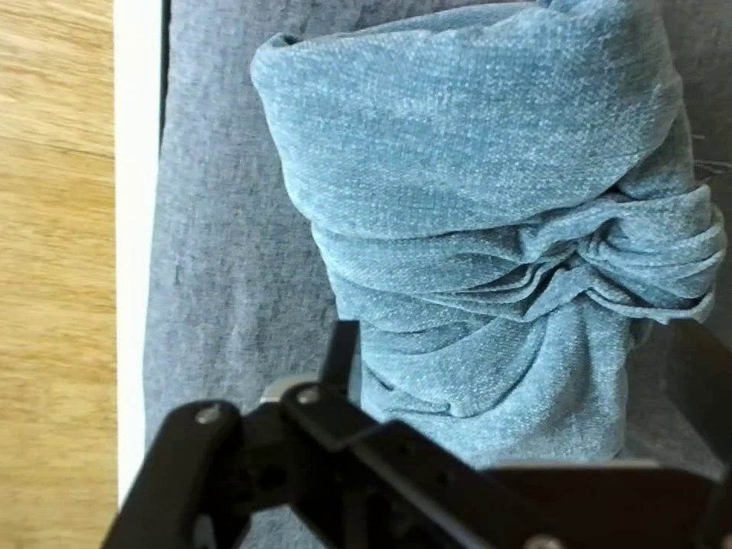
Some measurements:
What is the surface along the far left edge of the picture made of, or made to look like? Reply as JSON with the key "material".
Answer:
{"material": "wood"}
Who is nearer to the camera, pixel (x=580, y=348) or pixel (x=252, y=201)?
Answer:
pixel (x=580, y=348)
In three-dimensional space, how far apart are the blanket at (x=479, y=137) and pixel (x=252, y=201)?
Answer:
around 0.254m
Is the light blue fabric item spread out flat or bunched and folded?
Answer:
It is bunched and folded, with a gathered twist on its right side.
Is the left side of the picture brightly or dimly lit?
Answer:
Brightly lit
Is the camera closer to pixel (x=2, y=378) than to the blanket at (x=479, y=137)? True or false?
Answer:
false
